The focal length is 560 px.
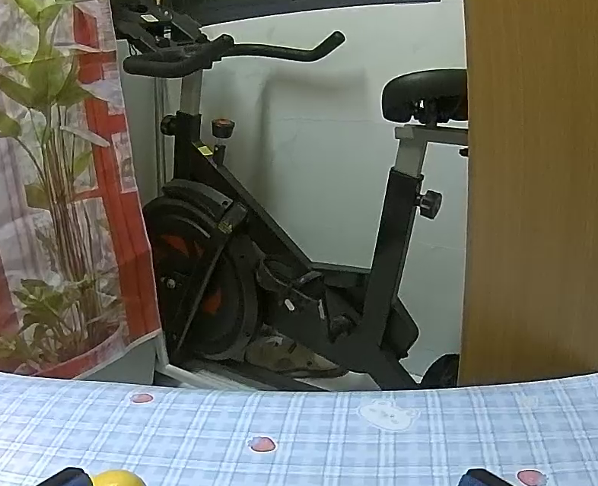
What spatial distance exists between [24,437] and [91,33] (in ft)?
3.079

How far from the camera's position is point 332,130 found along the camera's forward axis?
145.7cm

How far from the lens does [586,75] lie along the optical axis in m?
0.537

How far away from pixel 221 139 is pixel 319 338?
53.4cm

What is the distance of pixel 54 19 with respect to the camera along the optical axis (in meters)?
1.085

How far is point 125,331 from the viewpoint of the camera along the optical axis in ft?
4.437

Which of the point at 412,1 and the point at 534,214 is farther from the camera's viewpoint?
the point at 412,1

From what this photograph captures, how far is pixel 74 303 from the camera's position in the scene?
122.6 centimetres

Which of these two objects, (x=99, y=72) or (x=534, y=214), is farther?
(x=99, y=72)

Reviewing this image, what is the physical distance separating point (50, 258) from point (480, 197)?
0.915 m

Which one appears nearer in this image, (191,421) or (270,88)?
(191,421)

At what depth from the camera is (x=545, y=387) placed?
0.597 m

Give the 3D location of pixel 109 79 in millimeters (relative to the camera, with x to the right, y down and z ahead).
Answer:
(-431, -391, 1232)

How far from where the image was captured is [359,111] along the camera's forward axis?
4.591ft

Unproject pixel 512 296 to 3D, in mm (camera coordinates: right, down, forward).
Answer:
(266, 60, 672)

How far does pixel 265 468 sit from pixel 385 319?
0.727 meters

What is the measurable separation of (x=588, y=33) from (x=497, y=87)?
0.126 meters

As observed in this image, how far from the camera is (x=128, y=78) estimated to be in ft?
5.191

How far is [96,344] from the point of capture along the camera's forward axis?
4.214 feet

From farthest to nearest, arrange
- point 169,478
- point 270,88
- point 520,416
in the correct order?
1. point 270,88
2. point 520,416
3. point 169,478

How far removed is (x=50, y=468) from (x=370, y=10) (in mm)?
1190

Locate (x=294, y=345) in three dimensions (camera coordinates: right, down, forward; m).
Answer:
(-0.013, 0.284, 1.562)

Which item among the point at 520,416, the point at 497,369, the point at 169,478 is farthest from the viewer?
the point at 497,369
